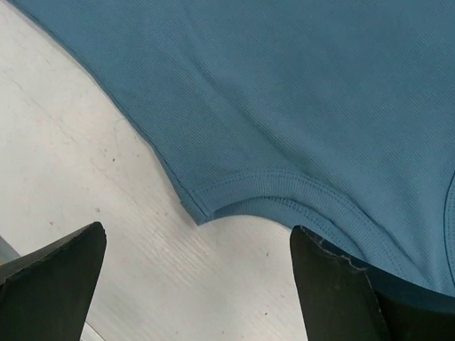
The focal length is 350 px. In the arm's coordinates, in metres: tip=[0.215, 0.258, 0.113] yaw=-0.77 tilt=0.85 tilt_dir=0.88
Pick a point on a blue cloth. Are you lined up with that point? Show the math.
Blue cloth: at (323, 103)
Going straight down, the gripper lands at: (214, 213)
Error right in the image: about 0.074 m
Error up in the image: about 0.076 m
Image right, in the arm's axes = (cos(yaw), sin(yaw)) = (cos(-0.77), sin(-0.77)) = (0.718, -0.696)
Image up, in the arm's axes = (-sin(yaw), cos(yaw)) = (0.696, 0.718)
Move = error right * image right + error up * image up = 0.074 * (0.718, -0.696) + 0.076 * (0.696, 0.718) = (0.106, 0.003) m
New position = tip + move = (0.215, 0.258) + (0.106, 0.003) = (0.321, 0.261) m
Length of the move = sqrt(0.106^2 + 0.003^2) = 0.106 m
Lined up (within 0.02 m)? 0.106 >= 0.02, so no
